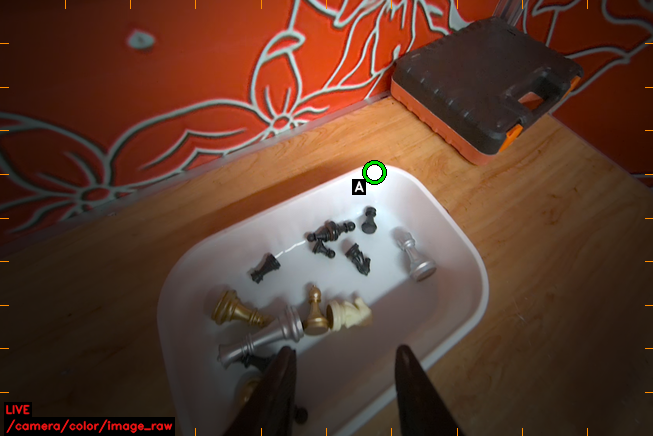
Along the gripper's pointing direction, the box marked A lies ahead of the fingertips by 7.7 inches.
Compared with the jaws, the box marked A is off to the right.
